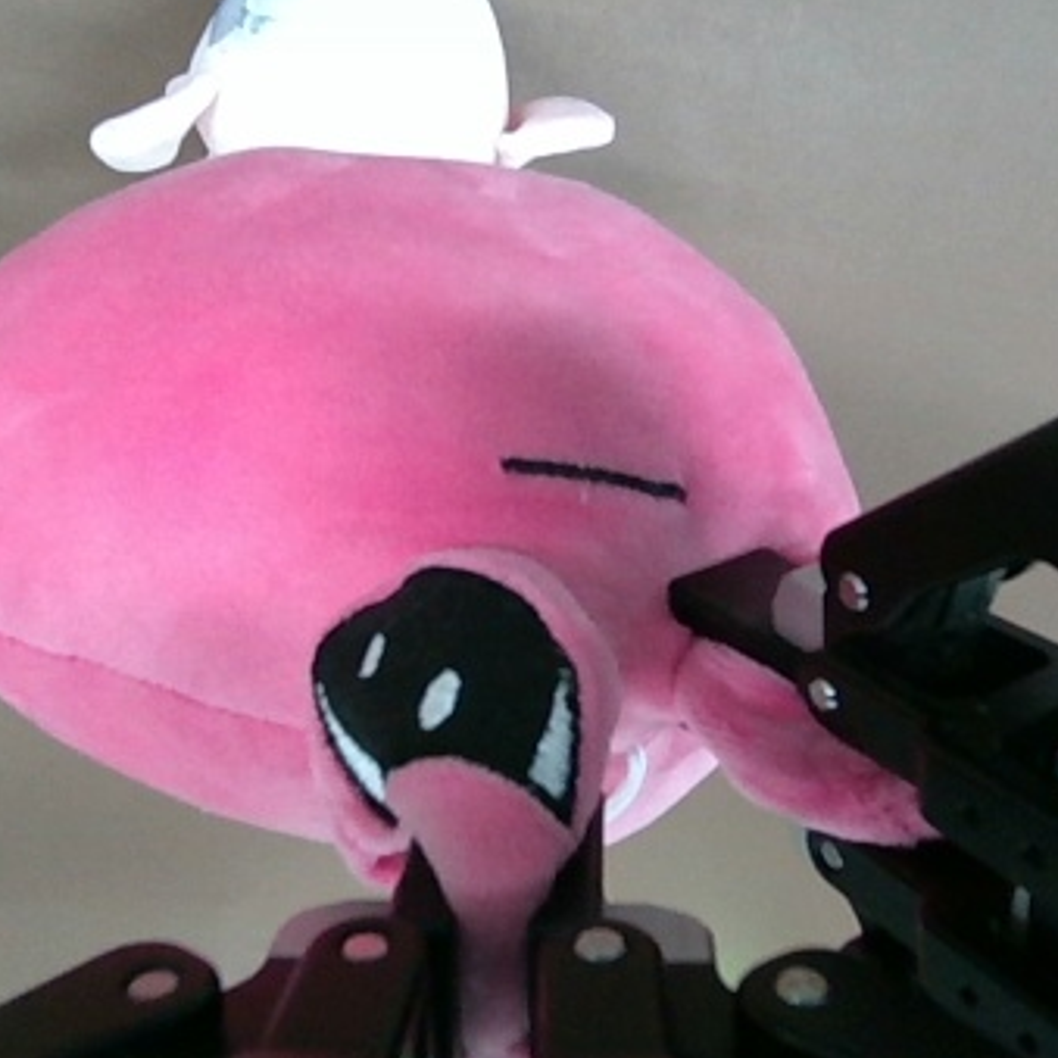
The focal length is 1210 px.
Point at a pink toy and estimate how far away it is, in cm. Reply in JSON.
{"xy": [316, 463], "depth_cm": 18.5}
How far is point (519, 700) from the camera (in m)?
0.145
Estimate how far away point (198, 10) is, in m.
0.496
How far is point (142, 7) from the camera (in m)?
0.490
